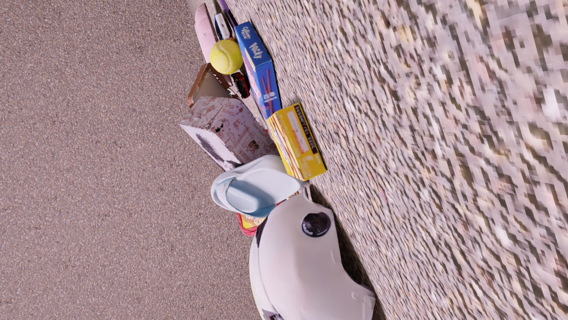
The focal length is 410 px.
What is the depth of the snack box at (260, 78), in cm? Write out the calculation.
Edges: (245, 22), (272, 113)
True size ~ 14.0 cm
Size in pixels = sqrt((272 - 245)**2 + (113 - 22)**2) = 95 px
Depth = focal length * true size / size in pixels = 410 * 14.0 / 95 = 60.4 cm
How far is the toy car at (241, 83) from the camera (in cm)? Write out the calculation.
Edges: (236, 71), (248, 96)
True size ~ 6.2 cm
Size in pixels = sqrt((248 - 236)**2 + (96 - 71)**2) = 28 px
Depth = focal length * true size / size in pixels = 410 * 6.2 / 28 = 90.8 cm
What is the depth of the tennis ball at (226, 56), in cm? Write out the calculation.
Edges: (226, 39), (226, 74)
True size ~ 6.8 cm
Size in pixels = 74 - 39 = 35 px
Depth = focal length * true size / size in pixels = 410 * 6.8 / 35 = 79.7 cm
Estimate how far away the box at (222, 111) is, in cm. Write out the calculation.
Edges: (204, 64), (275, 154)
True size ~ 23.0 cm
Size in pixels = sqrt((275 - 204)**2 + (154 - 64)**2) = 115 px
Depth = focal length * true size / size in pixels = 410 * 23.0 / 115 = 82.0 cm
